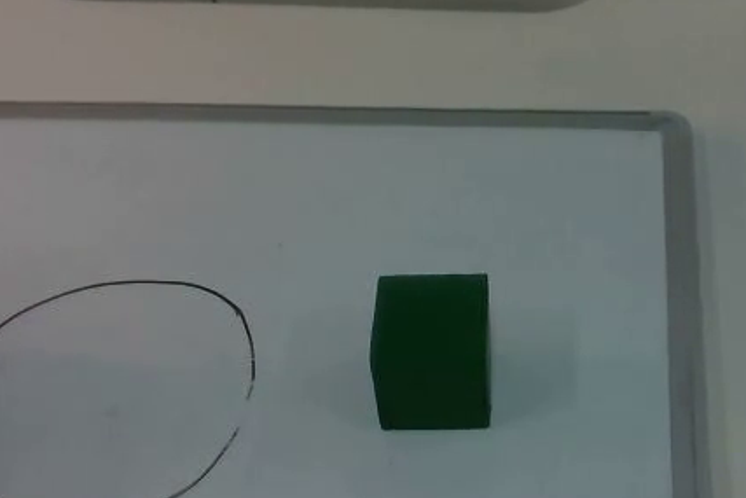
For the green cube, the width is 4.8 cm.
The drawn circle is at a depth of 49.3 cm.
